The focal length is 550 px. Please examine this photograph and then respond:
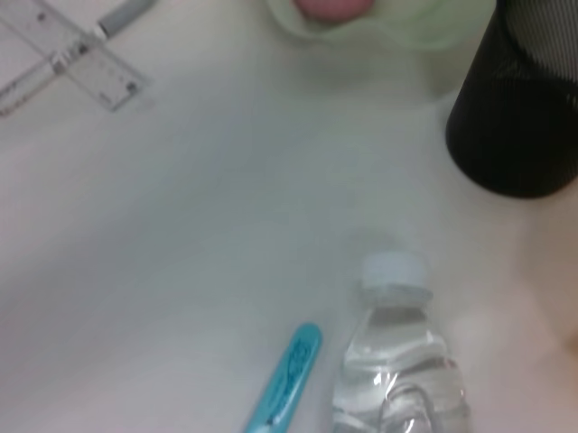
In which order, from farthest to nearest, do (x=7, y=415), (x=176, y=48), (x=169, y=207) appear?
(x=176, y=48)
(x=169, y=207)
(x=7, y=415)

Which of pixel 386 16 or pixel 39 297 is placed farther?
pixel 386 16

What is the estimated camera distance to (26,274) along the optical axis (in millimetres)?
299

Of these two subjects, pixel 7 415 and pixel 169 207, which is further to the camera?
pixel 169 207

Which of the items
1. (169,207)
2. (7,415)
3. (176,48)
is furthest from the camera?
(176,48)

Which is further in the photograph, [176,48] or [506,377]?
[176,48]

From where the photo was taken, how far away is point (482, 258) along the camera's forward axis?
295mm

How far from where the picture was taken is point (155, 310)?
28.9 cm

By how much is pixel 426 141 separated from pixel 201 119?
0.137 m

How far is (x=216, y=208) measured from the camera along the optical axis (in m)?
0.311

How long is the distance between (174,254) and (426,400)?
149 mm

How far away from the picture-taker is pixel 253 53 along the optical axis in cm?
35.6

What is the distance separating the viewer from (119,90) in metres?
0.346

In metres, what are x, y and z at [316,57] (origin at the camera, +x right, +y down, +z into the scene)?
(0.014, -0.103, 0.353)

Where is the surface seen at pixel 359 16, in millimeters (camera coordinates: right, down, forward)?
(41, -126, 345)

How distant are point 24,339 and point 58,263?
0.042 m

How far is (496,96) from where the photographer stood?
0.257 meters

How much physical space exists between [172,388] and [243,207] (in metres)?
0.103

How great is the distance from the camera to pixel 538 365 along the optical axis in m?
0.273

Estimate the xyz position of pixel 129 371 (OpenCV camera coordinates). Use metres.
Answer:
(-0.083, 0.077, 0.277)

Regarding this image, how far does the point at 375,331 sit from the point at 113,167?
0.178 meters

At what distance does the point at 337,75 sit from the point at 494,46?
120mm

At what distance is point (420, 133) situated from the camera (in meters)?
0.328
